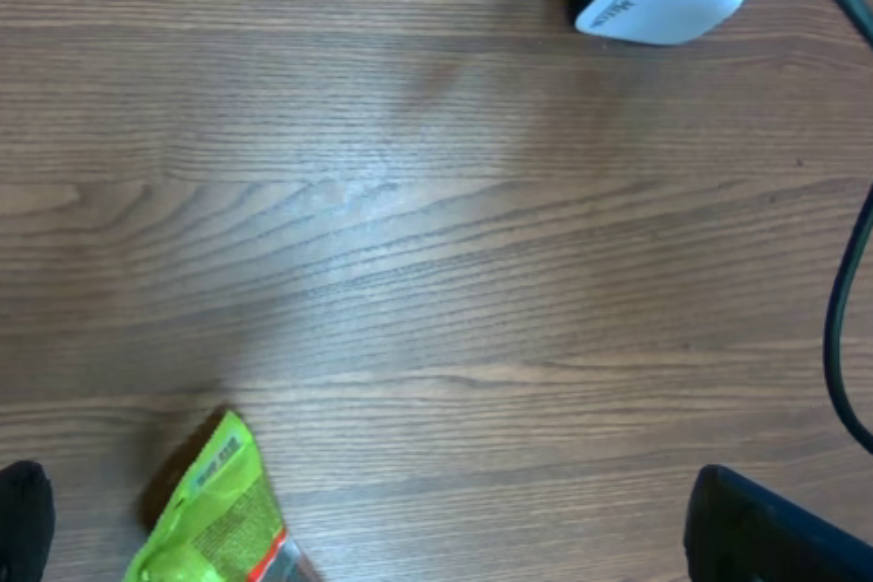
Exercise: find the lateral displacement from the fingertips to the green packet. (in centimeters) Leave out the unit. Use signs: + is right.
=> -7.2
Robot self-check: advance 30 cm in gripper direction; still short of the green packet? Yes or no?
=> no
For the gripper to line up with the green packet, what vertical move in the gripper frame is needed? (in centimeters) Leave out the unit. Count up as positive.
=> -19.3
